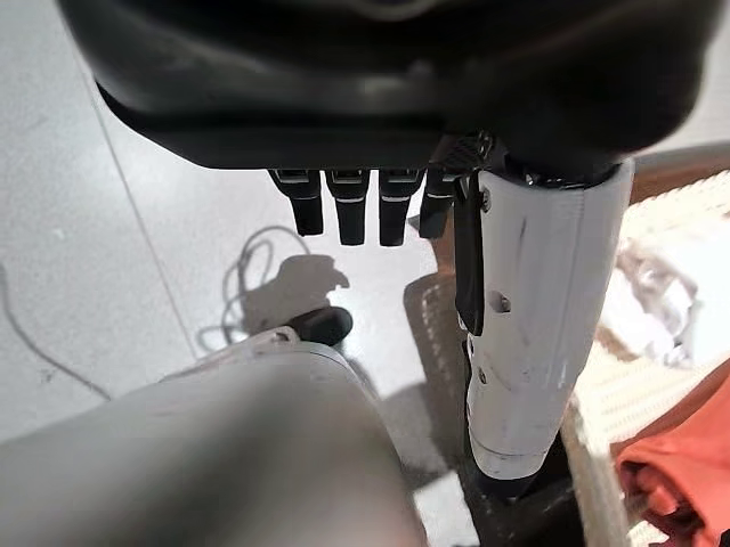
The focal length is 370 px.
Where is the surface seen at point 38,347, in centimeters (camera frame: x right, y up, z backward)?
(-46.7, -11.0, -52.0)

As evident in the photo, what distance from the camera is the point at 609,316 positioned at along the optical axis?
0.291 m

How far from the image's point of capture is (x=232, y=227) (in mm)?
587

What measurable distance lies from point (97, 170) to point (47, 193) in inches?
2.88

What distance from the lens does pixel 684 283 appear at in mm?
259

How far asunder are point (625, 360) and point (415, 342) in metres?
0.352

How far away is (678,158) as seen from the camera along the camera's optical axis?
37.7cm

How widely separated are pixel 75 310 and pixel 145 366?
0.408ft

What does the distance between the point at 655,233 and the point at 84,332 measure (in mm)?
688

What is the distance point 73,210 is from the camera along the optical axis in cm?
54.3

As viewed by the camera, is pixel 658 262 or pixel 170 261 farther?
pixel 170 261

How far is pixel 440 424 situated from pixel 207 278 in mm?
450

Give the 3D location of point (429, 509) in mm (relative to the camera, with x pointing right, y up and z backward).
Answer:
(94, -403, -622)

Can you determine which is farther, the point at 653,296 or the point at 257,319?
the point at 257,319

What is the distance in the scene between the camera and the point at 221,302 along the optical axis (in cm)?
57.2

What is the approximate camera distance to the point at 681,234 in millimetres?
290

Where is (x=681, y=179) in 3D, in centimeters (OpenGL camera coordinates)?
(29.9, 8.6, -35.9)

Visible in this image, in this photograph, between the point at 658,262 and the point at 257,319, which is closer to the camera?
the point at 658,262

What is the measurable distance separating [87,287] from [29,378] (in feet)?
0.473

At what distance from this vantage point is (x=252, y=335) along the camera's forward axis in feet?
1.898

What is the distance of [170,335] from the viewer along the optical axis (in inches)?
21.80
